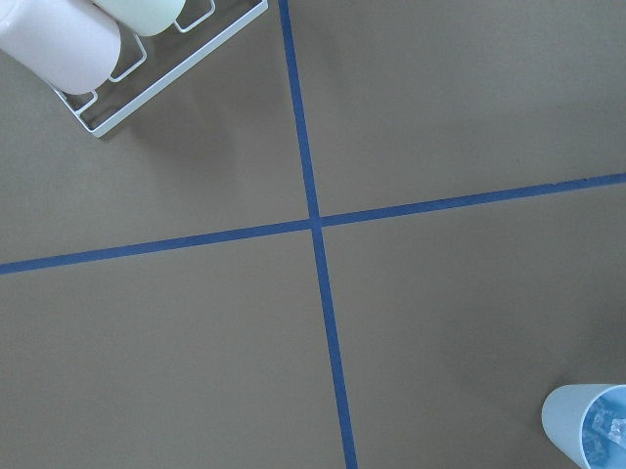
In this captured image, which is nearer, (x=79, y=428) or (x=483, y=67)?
(x=79, y=428)

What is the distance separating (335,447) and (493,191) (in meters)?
0.28

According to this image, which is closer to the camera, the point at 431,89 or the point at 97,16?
the point at 97,16

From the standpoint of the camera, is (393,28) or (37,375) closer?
(37,375)

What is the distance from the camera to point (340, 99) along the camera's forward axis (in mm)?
463

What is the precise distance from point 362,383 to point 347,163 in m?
0.21

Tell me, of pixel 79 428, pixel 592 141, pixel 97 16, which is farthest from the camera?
pixel 592 141

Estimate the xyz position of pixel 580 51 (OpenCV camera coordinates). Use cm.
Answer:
(27.4, -19.1, 46.5)

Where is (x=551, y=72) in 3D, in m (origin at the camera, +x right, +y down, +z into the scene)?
(0.242, -0.168, 0.462)

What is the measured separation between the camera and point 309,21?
1.570 feet

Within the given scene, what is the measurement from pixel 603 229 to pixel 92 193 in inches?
19.63

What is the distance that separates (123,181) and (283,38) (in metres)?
0.22

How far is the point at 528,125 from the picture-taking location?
1.486 feet

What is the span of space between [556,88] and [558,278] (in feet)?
0.63

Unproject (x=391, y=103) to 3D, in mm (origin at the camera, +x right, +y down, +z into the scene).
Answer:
(79, -136, 461)

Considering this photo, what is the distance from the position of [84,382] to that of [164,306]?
0.329 feet

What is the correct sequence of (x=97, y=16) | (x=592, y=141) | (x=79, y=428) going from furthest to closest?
(x=592, y=141) > (x=79, y=428) > (x=97, y=16)

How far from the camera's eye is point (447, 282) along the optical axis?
42.8 centimetres

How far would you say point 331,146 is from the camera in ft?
1.49

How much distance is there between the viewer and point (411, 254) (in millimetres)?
434

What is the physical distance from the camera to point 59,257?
1.450 feet

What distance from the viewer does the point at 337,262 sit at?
0.43m

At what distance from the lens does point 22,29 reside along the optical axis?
325mm
